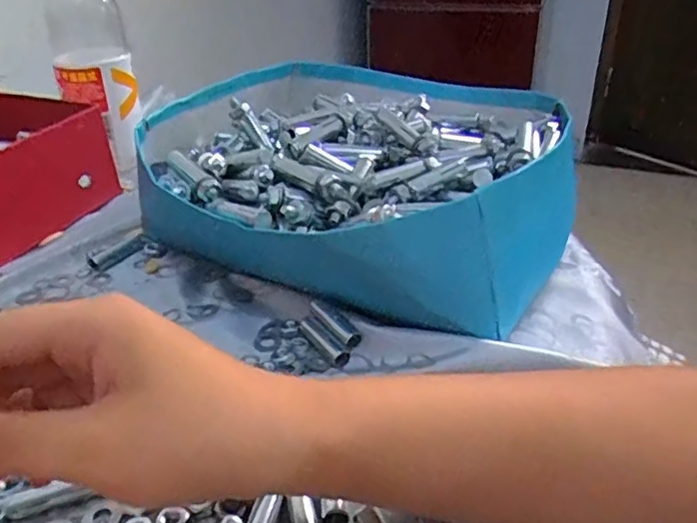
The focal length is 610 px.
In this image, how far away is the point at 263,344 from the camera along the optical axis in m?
0.362

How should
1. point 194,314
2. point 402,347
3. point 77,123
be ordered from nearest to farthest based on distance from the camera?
1. point 402,347
2. point 194,314
3. point 77,123

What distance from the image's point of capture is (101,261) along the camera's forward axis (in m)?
0.436

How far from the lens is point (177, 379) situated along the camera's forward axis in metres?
0.193

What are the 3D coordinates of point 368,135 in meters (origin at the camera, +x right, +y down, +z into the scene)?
(0.013, -0.080, 0.389)

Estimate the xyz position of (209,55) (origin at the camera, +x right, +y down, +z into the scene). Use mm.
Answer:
(-378, -559, 1662)

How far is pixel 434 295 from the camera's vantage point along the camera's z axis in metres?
0.329

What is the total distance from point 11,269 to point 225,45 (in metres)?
1.338

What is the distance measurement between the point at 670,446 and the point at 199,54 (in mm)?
1647

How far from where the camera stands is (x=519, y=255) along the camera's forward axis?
0.341 metres

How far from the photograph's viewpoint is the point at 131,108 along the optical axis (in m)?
0.565

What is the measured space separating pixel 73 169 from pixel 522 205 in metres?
0.348

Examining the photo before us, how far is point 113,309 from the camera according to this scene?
0.202 meters

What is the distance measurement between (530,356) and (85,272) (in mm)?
302

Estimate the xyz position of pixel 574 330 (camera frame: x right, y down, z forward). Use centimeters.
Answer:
(13.4, 4.1, 36.3)

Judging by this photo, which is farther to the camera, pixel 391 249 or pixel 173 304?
pixel 173 304

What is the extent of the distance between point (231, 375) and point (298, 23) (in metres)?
1.540

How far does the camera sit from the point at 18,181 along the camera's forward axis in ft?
1.483

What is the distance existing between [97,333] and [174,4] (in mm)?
1517

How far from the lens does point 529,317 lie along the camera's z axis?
38.0 centimetres

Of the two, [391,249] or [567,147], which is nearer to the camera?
[391,249]

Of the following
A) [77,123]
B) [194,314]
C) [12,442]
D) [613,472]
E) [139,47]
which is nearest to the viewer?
[12,442]

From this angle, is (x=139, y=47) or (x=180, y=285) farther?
(x=139, y=47)
